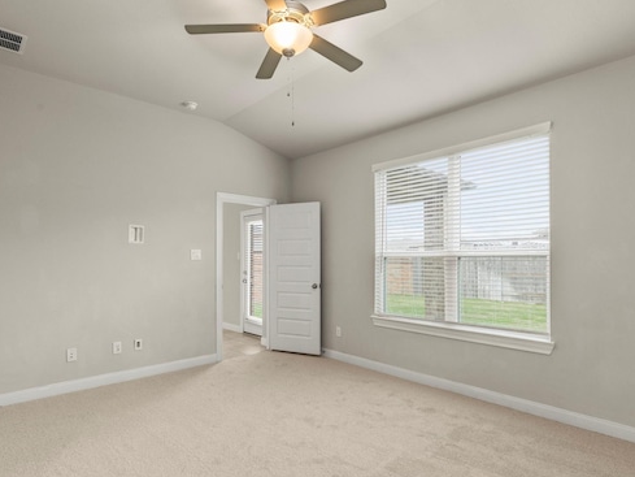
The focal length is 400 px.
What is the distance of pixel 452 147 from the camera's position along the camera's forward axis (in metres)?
3.97

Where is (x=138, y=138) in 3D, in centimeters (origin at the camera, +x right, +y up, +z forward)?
(-196, 109, 431)

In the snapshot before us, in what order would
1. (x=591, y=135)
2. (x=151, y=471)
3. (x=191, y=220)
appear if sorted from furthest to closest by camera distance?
(x=191, y=220)
(x=591, y=135)
(x=151, y=471)

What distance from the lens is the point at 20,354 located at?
347 centimetres

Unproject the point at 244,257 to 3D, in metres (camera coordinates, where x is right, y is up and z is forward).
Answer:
(-1.26, -0.34, 6.80)

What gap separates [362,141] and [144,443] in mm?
3813

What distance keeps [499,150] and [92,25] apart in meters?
3.48

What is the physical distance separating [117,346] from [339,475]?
2.84 meters

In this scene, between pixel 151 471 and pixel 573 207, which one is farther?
pixel 573 207

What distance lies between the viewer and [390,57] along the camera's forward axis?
3.34 m

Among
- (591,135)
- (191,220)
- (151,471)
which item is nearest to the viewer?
(151,471)

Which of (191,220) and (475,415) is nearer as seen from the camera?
(475,415)

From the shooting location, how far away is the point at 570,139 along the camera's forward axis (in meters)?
3.22

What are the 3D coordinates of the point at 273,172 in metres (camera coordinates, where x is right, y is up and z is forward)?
(-0.63, 0.93, 5.64)

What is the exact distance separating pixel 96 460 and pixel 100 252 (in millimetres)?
2142

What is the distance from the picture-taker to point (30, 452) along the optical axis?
2.56m

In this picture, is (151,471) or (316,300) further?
(316,300)

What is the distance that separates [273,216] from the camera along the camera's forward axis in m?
5.53

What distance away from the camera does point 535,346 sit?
332 cm

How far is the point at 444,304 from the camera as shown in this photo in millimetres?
4038

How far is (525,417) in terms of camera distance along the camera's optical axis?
3.24m

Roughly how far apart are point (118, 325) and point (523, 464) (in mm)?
3771

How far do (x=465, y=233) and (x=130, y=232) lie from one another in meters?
3.44
